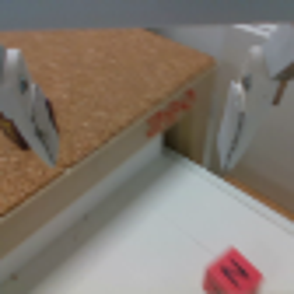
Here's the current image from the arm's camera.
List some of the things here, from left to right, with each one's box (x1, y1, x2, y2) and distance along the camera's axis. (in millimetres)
1. cork-topped wooden box: [0, 28, 214, 256], 370 mm
2. red letter cube: [203, 248, 262, 294], 311 mm

